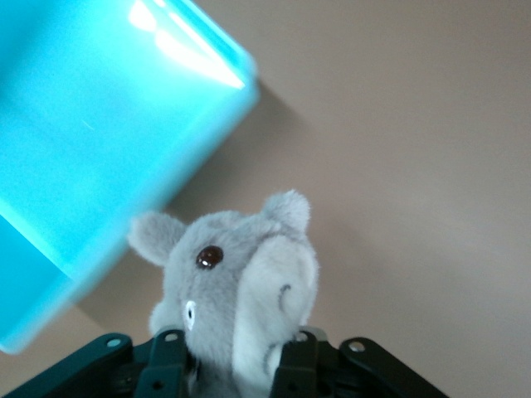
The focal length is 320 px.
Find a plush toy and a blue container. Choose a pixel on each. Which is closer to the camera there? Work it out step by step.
Plush toy: at (241, 271), depth ~ 11.5 cm
Blue container: at (122, 91), depth ~ 32.6 cm
Comparison: 11.5 < 32.6
Answer: plush toy
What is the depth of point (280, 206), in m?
0.136
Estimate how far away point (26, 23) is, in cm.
31.9
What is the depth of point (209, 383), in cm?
10.6
